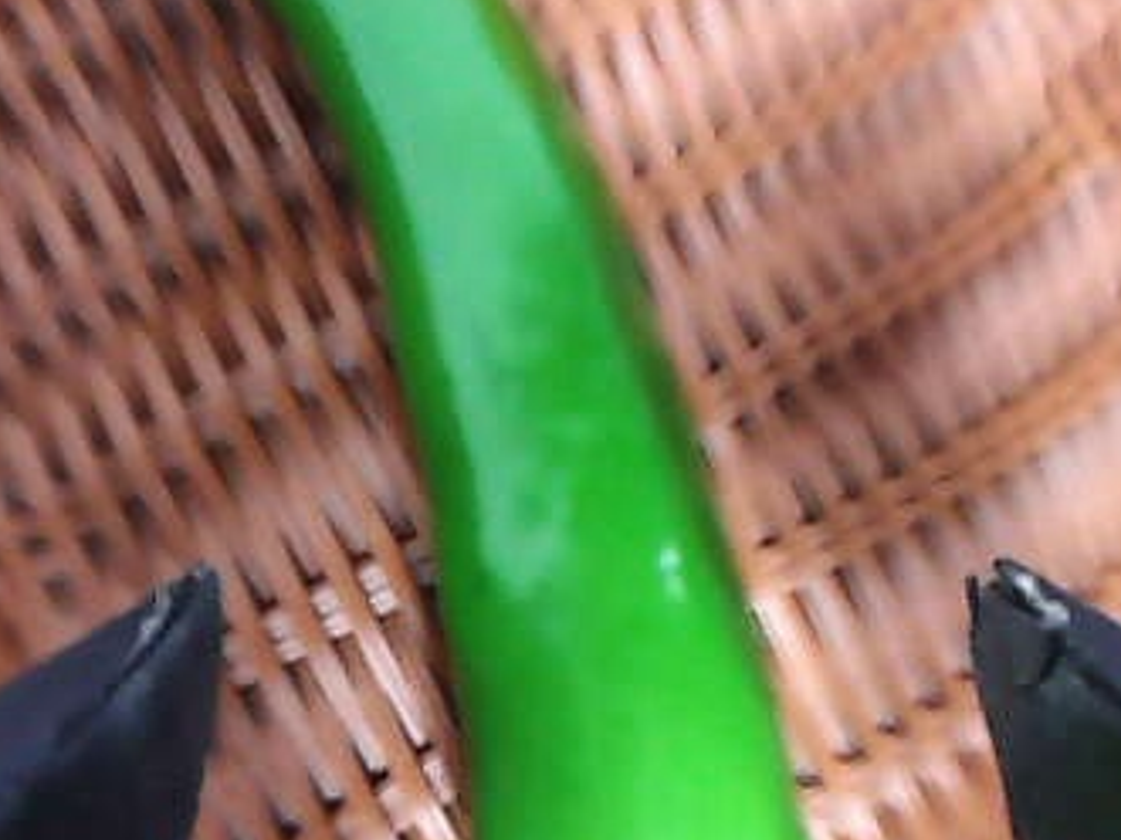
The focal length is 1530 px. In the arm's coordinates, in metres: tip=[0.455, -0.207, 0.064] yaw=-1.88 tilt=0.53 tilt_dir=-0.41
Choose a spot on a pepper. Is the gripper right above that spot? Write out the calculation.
Pepper: at (516, 411)
Going straight down, the gripper lands at: (603, 617)
Offset right in the picture: about -0.007 m
Offset up in the picture: about 0.019 m
Picture right, in the arm's axes = (cos(yaw), sin(yaw)) = (cos(-1.88), sin(-1.88)) = (-0.304, -0.953)
Picture up, in the arm's axes = (-sin(yaw), cos(yaw)) = (0.953, -0.304)
Move = offset right * picture right + offset up * picture up = -0.007 * (-0.304, -0.953) + 0.019 * (0.953, -0.304) = (0.020, 0.001) m
New position = tip + move = (0.455, -0.207) + (0.020, 0.001) = (0.475, -0.206) m
Distance to move = sqrt(0.020^2 + 0.001^2) = 0.02002 m
Lined up (within 0.02 m)? 0.02002 >= 0.02, so no
